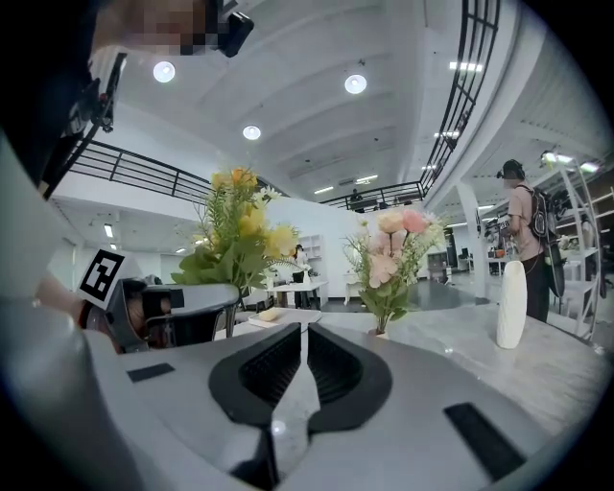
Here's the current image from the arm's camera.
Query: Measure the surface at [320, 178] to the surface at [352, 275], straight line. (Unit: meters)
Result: 5.701 meters
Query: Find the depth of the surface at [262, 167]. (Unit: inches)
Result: 207.3 inches
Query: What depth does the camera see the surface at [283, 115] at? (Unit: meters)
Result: 3.679 meters
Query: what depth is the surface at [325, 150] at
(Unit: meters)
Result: 5.344 meters
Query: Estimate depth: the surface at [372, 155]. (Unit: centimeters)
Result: 534.2 centimeters
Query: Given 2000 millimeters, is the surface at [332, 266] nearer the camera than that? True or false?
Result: False
